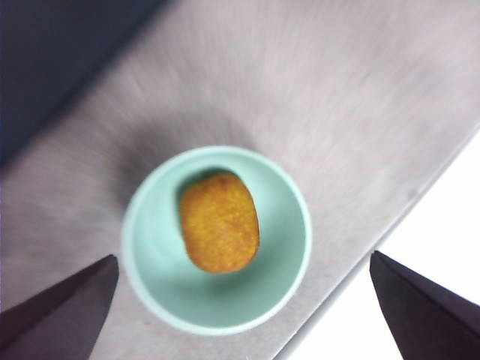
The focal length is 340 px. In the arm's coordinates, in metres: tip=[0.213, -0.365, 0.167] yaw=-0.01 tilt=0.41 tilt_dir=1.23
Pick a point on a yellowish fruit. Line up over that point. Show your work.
Yellowish fruit: at (220, 223)
Going straight down, the gripper lands at: (224, 228)
Gap right in the image ≈ -0.003 m
Gap up in the image ≈ 0.004 m
Image right, in the arm's axes = (cos(yaw), sin(yaw)) = (cos(-0.01), sin(-0.01)) = (1.000, -0.010)
Image up, in the arm's axes = (-sin(yaw), cos(yaw)) = (0.010, 1.000)
Move = gap right * image right + gap up * image up = -0.003 * (1.000, -0.010) + 0.004 * (0.010, 1.000) = (-0.003, 0.004) m
Goal = tip + move = (0.213, -0.365) + (-0.003, 0.004) = (0.210, -0.361) m
Distance to move = sqrt((-0.003)^2 + 0.004^2) = 0.005 m
Lined up before moving (within 0.02 m)? 0.005 < 0.02, so yes
